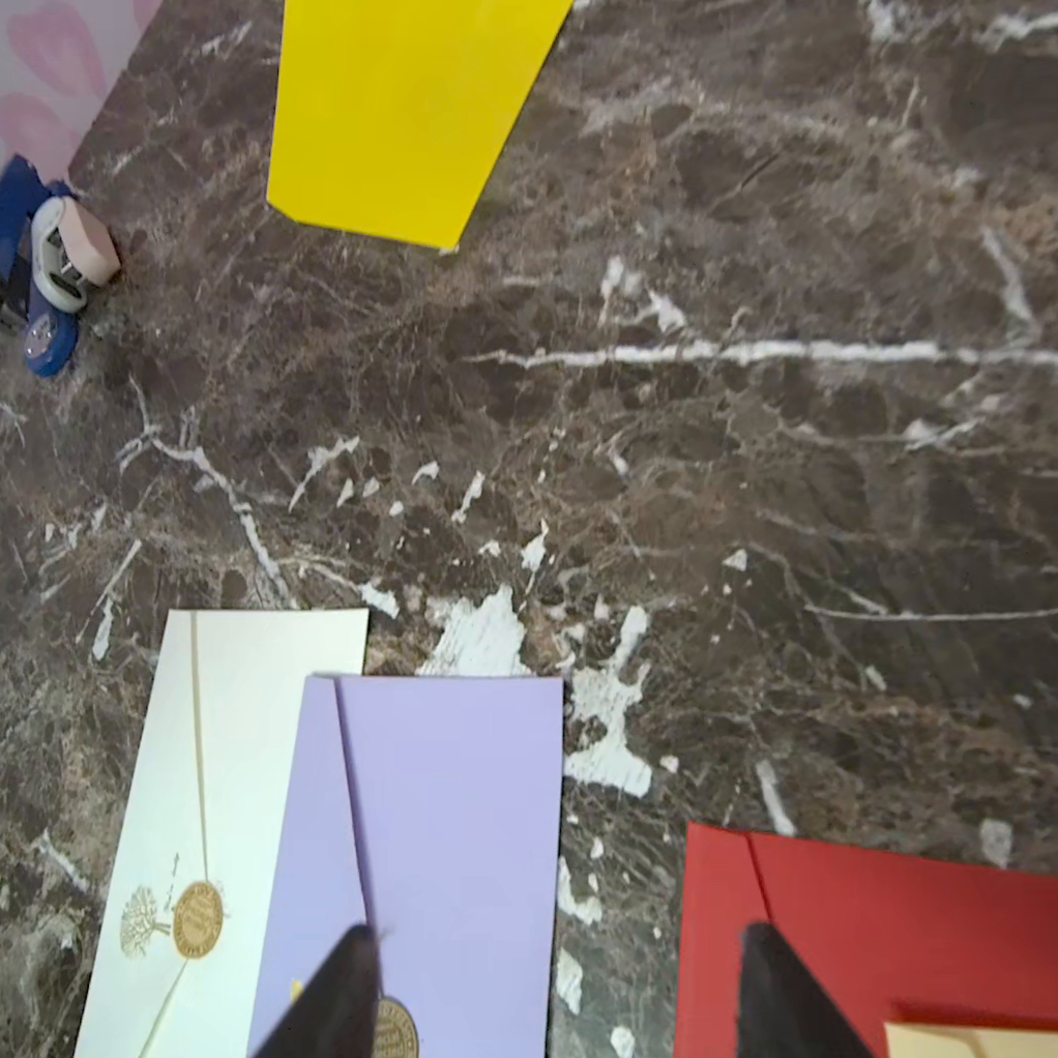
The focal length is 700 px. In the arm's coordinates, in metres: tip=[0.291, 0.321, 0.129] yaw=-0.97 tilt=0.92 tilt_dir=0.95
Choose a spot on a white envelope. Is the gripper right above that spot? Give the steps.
White envelope: at (163, 1039)
Spot straight below the gripper: (724, 917)
Error right in the image ≈ -0.209 m
Error up in the image ≈ -0.046 m
Image right, in the arm's axes = (cos(yaw), sin(yaw)) = (cos(-0.97), sin(-0.97)) = (0.565, -0.825)
Image up, in the arm's axes = (-sin(yaw), cos(yaw)) = (0.825, 0.565)
Move = error right * image right + error up * image up = -0.209 * (0.565, -0.825) + (-0.046) * (0.825, 0.565) = (-0.156, 0.146) m
Target = tip + move = (0.291, 0.321) + (-0.156, 0.146) = (0.135, 0.467) m
Length of the move = sqrt((-0.156)^2 + 0.146^2) = 0.214 m
Lined up (within 0.02 m)? 0.214 >= 0.02, so no
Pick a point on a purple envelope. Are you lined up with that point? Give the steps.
Purple envelope: at (418, 849)
Spot straight below the gripper: (724, 917)
Error right in the image ≈ -0.102 m
Error up in the image ≈ 0.016 m
Image right, in the arm's axes = (cos(yaw), sin(yaw)) = (cos(-0.97), sin(-0.97)) = (0.565, -0.825)
Image up, in the arm's axes = (-sin(yaw), cos(yaw)) = (0.825, 0.565)
Move = error right * image right + error up * image up = -0.102 * (0.565, -0.825) + 0.016 * (0.825, 0.565) = (-0.044, 0.093) m
Target = tip + move = (0.291, 0.321) + (-0.044, 0.093) = (0.247, 0.414) m
Length of the move = sqrt((-0.044)^2 + 0.093^2) = 0.103 m
Lined up (within 0.02 m)? 0.103 >= 0.02, so no
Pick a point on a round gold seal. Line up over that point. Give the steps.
Round gold seal: at (198, 910)
Spot straight below the gripper: (724, 917)
Error right in the image ≈ -0.200 m
Error up in the image ≈ -0.005 m
Image right, in the arm's axes = (cos(yaw), sin(yaw)) = (cos(-0.97), sin(-0.97)) = (0.565, -0.825)
Image up, in the arm's axes = (-sin(yaw), cos(yaw)) = (0.825, 0.565)
Move = error right * image right + error up * image up = -0.200 * (0.565, -0.825) + (-0.005) * (0.825, 0.565) = (-0.117, 0.162) m
Target = tip + move = (0.291, 0.321) + (-0.117, 0.162) = (0.174, 0.483) m
Length of the move = sqrt((-0.117)^2 + 0.162^2) = 0.200 m
Lined up already (within 0.02 m)? 0.200 >= 0.02, so no
